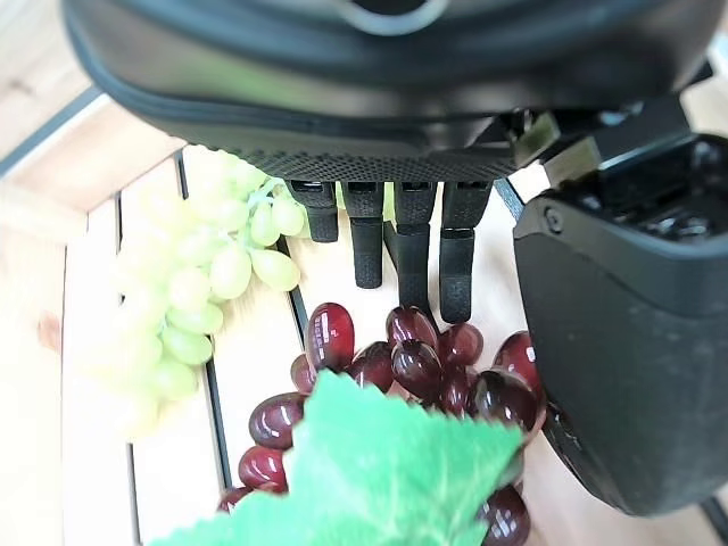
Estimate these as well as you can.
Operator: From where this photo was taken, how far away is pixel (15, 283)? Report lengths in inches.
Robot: 9.6
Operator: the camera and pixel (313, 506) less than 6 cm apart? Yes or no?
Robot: No
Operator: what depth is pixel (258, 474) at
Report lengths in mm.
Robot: 141
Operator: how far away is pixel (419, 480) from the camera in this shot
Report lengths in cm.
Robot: 9.5
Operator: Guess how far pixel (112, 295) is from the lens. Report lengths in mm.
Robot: 259
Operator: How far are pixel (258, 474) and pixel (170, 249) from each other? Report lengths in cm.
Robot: 13.5
